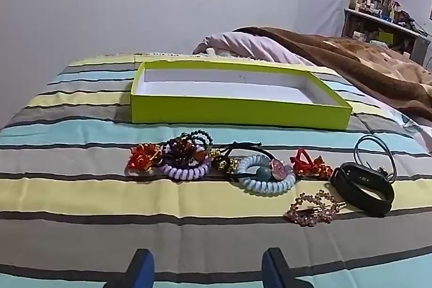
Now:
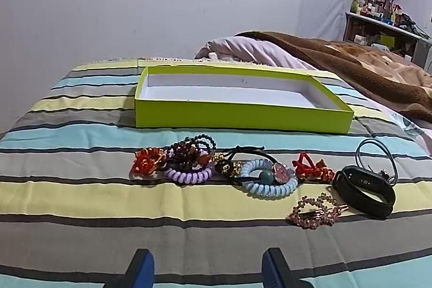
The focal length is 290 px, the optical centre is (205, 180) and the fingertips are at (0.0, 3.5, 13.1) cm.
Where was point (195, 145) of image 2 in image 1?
[191, 141]
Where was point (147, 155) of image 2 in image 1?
[143, 151]
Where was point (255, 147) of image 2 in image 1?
[252, 143]
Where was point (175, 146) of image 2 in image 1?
[171, 142]
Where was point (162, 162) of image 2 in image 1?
[158, 158]
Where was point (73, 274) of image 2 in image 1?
[66, 272]
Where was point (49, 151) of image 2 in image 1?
[44, 147]
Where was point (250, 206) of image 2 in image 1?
[247, 203]
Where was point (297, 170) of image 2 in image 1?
[295, 166]
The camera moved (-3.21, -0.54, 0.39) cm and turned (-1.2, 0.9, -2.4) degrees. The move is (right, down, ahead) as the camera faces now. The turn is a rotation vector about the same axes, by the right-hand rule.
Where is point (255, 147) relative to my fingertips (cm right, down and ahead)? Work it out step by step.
In image 1: (252, 143)
Lens distortion: small
Corrected for the turn = (252, 143) rotated by (1.2, -0.9, 2.4) degrees = (249, 139)
Parallax in y = 139 - 147 = -8 px, too small to triangulate
Estimated depth ~ 28.0 cm
Right of the camera = (x - centre x) * depth / focal length = (255 - 205) * 28.0 / 290 = 4.8 cm
Down from the camera = (y - centre y) * depth / focal length = (147 - 180) * 28.0 / 290 = -3.2 cm
Offset = (right, down, depth) - fingertips = (4.8, -3.2, 28.0) - (0.0, 3.5, 13.1) = (4.8, -6.7, 14.9) cm
Between the fingers? no
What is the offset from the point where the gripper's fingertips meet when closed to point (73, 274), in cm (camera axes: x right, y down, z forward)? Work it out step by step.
In image 1: (66, 272)
Lens distortion: too large to triangulate
Estimated depth ~ 16.5 cm
Right of the camera ~ -8.5 cm
Down from the camera ~ 6.0 cm
Offset = (right, down, depth) - fingertips = (-8.5, 6.0, 16.5) - (0.0, 3.5, 13.1) = (-8.5, 2.5, 3.4) cm
Between the fingers? no
